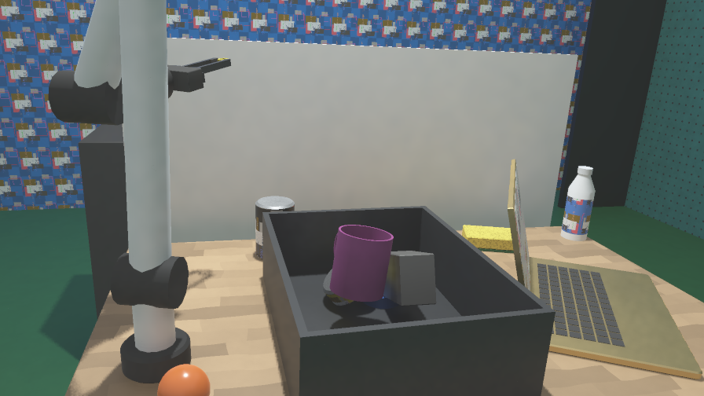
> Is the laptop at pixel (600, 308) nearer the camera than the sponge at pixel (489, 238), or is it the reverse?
The laptop
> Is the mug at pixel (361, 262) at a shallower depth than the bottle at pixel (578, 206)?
Yes
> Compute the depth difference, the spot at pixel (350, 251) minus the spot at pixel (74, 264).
-177.8 centimetres
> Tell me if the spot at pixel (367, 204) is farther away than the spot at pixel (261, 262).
Yes
